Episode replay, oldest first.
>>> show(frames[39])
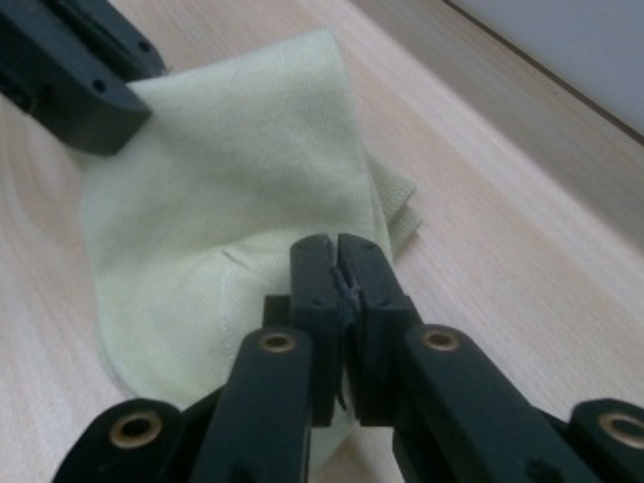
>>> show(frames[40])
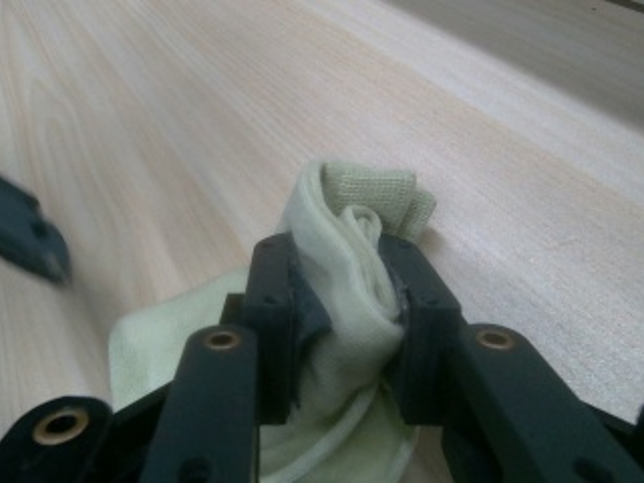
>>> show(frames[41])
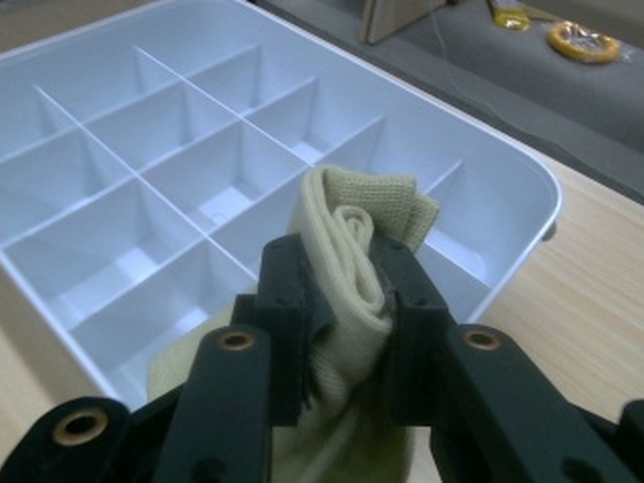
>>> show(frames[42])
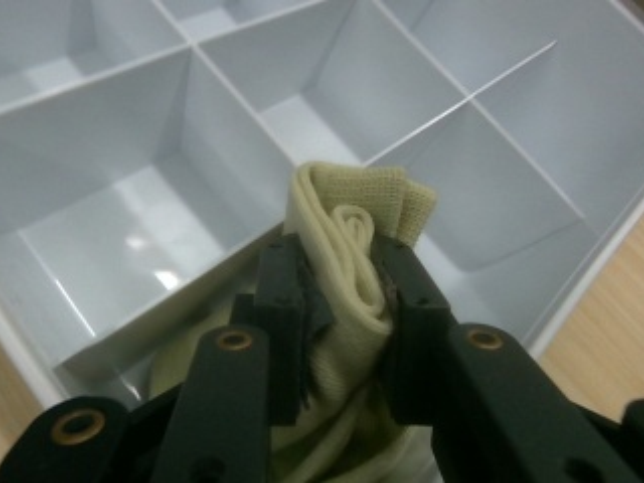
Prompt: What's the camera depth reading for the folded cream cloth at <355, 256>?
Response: 9 centimeters.

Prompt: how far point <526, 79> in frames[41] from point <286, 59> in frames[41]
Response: 187 centimeters.

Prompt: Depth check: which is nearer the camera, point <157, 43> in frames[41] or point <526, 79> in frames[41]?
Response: Point <157, 43> in frames[41].

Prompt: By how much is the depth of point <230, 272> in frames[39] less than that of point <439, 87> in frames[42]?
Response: 7 centimeters.

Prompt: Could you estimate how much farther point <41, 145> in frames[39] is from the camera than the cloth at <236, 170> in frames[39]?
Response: 7 centimeters.

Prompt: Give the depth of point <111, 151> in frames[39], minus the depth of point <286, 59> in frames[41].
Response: -24 centimeters.

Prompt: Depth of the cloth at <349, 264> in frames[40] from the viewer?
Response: 8 centimeters.

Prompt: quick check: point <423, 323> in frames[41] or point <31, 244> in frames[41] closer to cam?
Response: Point <423, 323> in frames[41].

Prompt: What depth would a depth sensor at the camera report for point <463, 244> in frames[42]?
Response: 20 centimeters.

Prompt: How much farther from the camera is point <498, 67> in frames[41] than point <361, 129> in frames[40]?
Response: 178 centimeters.

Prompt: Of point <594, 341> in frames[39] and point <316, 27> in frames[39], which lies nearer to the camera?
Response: Point <594, 341> in frames[39].

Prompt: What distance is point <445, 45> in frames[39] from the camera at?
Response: 18 centimeters.

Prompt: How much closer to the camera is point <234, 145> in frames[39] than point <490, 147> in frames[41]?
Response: 18 centimeters.

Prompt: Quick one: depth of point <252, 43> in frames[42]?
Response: 15 centimeters.

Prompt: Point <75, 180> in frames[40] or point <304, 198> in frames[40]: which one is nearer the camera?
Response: Point <304, 198> in frames[40].

